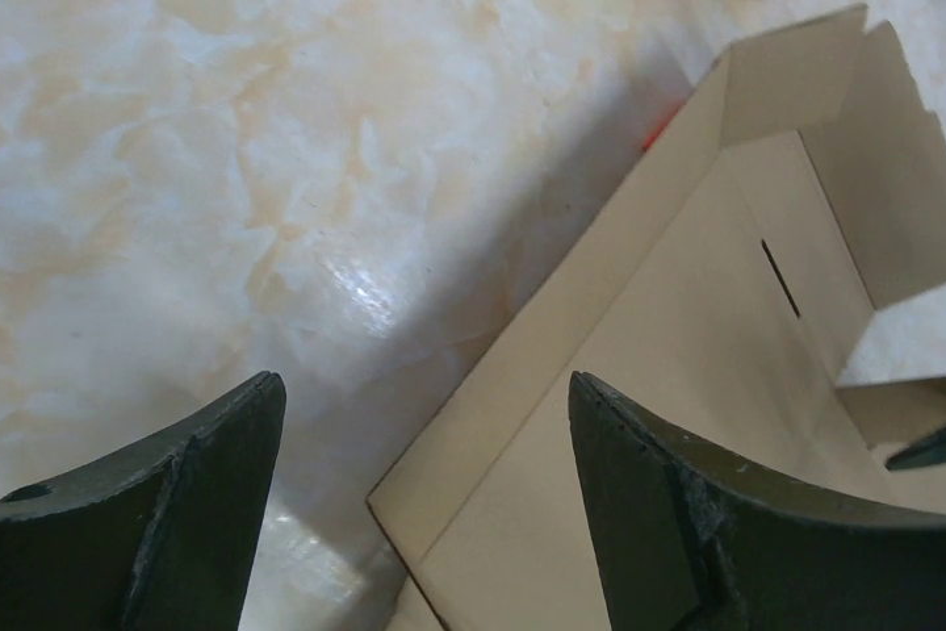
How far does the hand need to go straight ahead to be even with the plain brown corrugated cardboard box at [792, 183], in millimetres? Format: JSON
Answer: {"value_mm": 199}
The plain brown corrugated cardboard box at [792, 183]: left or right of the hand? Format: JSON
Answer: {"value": "right"}
